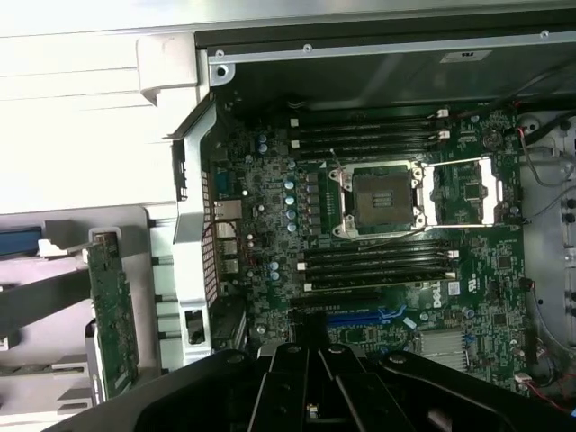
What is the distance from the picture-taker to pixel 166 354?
37.2 centimetres

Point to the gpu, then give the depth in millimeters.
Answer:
(113, 314), 311 millimeters

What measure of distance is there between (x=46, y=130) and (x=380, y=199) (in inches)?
13.75

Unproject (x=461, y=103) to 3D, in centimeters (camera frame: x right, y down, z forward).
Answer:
(17.0, -11.5, 34.3)

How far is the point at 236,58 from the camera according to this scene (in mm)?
199

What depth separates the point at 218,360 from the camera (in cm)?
10.1

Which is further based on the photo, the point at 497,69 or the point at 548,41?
the point at 497,69

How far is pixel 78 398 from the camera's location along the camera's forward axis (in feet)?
1.127

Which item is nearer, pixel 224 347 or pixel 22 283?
pixel 224 347

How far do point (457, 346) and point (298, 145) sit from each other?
0.839ft

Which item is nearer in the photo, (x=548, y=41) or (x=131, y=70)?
(x=548, y=41)

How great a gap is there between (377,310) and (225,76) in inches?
10.27

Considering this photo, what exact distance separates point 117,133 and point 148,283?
0.159m

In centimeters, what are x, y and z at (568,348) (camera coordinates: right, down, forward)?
(29.6, 13.5, 36.9)

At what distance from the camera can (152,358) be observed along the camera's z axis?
36.9 centimetres

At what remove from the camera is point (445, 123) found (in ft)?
1.098

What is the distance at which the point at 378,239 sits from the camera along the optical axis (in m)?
0.352

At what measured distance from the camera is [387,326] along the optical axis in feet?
1.166
